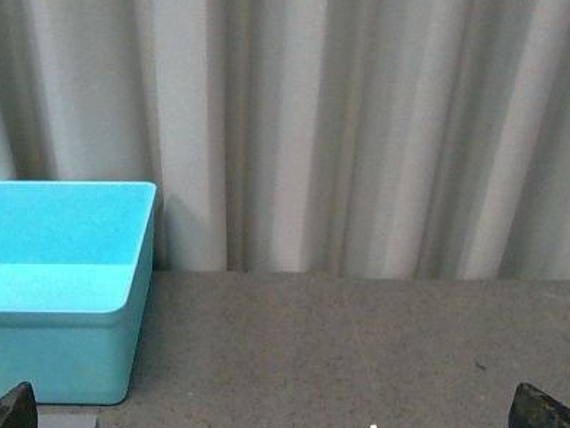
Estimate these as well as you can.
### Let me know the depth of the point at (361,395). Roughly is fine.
about 19 in

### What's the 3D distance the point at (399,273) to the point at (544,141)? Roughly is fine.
about 8 in

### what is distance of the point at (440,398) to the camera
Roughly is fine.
about 19 in

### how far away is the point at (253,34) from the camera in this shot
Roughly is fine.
about 23 in

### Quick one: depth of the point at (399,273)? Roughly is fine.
about 27 in

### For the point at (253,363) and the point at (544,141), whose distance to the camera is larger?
the point at (544,141)

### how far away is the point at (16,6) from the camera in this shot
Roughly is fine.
about 22 in

